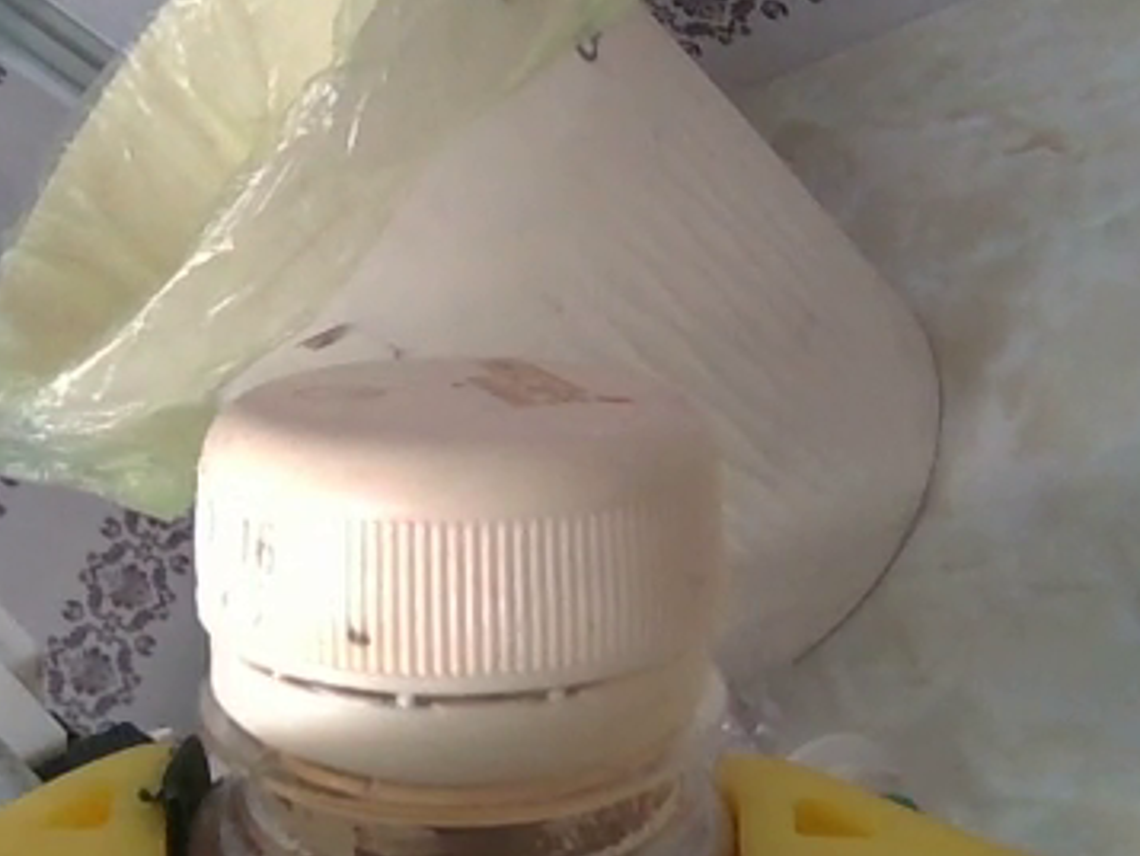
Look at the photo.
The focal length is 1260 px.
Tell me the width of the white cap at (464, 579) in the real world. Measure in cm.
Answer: Around 3.0 cm across.
